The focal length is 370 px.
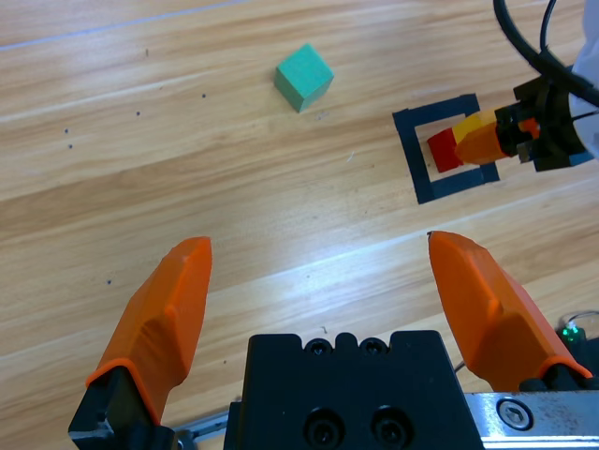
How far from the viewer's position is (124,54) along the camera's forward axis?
0.37 meters

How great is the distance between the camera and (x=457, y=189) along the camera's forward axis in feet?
1.33

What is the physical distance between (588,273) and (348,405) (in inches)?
18.97

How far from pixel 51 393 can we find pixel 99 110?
0.28 meters

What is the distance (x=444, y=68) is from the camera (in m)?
0.41

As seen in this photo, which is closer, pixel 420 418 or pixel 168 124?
pixel 420 418

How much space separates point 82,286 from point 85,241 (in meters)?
0.04

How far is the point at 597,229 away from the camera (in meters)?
0.42

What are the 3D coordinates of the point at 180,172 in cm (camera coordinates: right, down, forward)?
(-11.8, -5.5, 36.8)

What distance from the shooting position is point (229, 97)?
1.240 feet

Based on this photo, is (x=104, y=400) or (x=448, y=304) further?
(x=448, y=304)

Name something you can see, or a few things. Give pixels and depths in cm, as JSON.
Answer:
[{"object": "teal-green cube", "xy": [304, 77], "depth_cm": 34.7}, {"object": "tape rectangle", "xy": [416, 155], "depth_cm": 40.1}]

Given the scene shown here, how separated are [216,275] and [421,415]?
32.1 cm

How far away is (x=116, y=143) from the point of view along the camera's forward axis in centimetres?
36.2

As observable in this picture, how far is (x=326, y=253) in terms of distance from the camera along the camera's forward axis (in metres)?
0.38

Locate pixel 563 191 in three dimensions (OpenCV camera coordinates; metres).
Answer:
(0.307, -0.042, 0.422)

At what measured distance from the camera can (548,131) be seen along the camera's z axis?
0.25m

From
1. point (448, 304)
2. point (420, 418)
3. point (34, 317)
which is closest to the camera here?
point (420, 418)
